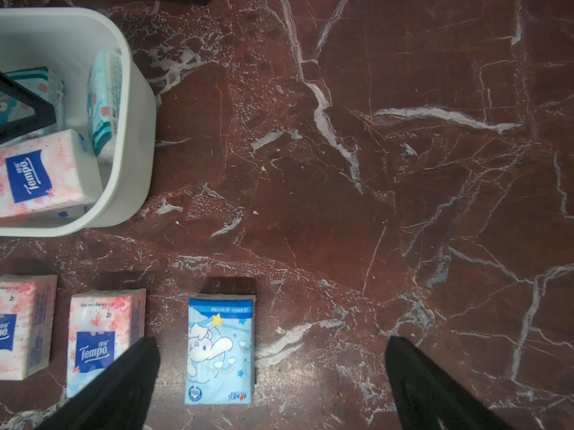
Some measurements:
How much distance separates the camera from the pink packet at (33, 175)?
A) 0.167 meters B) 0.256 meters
A) 0.167 meters
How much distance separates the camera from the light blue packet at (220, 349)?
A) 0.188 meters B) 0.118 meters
A) 0.188 meters
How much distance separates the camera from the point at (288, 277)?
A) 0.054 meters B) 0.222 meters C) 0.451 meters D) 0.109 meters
B) 0.222 meters
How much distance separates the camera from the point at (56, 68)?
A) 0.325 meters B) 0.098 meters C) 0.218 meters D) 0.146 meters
C) 0.218 meters
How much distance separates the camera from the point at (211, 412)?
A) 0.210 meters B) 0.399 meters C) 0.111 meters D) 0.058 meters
A) 0.210 meters
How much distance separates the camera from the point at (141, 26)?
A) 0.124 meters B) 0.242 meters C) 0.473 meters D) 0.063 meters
B) 0.242 meters
